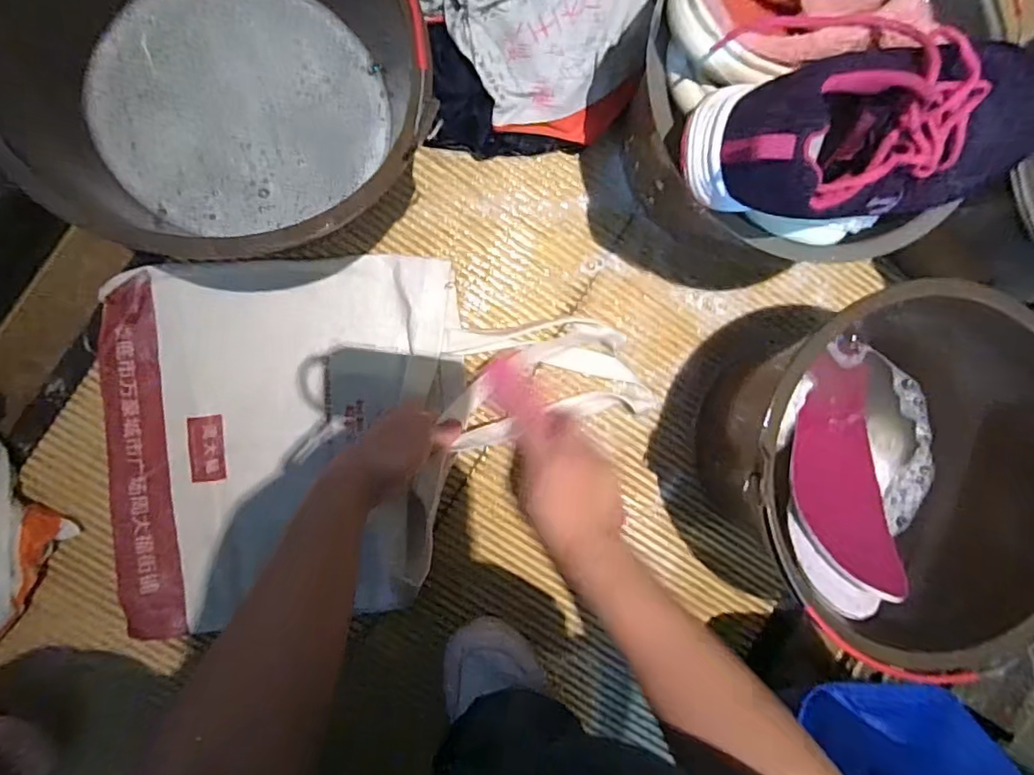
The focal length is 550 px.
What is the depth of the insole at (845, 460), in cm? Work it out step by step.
Opposite edges: (829, 344), (873, 615)
Physical size ≈ 23.6 cm
Apparent size = √((873 - 829)² + (615 - 344)²) = 275 px
Distance = focal length · physical size / apparent size = 550 · 23.6 / 275 = 47.2 cm
